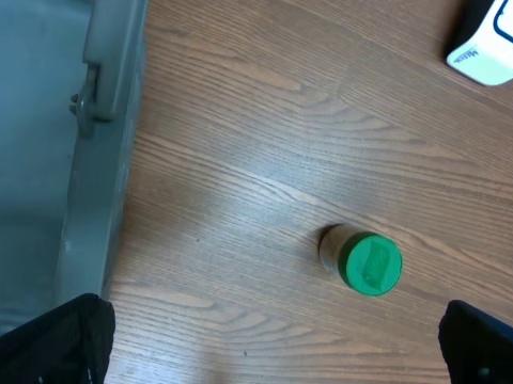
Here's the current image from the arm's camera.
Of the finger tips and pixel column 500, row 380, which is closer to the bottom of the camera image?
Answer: Pixel column 500, row 380 is nearer the bottom of the camera image than the finger tips.
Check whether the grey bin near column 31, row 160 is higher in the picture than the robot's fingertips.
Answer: Yes.
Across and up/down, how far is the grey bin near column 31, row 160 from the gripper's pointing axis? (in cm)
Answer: To line the gripper up with the grey bin near column 31, row 160 in its own frame, it should move 25.3 cm left and 5.5 cm down.
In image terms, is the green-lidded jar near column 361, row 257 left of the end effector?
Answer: No
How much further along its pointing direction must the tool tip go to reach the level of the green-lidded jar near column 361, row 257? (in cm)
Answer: 22.4 cm along the approach axis.
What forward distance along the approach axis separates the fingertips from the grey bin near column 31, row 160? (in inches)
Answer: Around 10.5 in to go.
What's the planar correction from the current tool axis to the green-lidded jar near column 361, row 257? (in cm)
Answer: The gripper should go 9.1 cm right and 14.7 cm down.
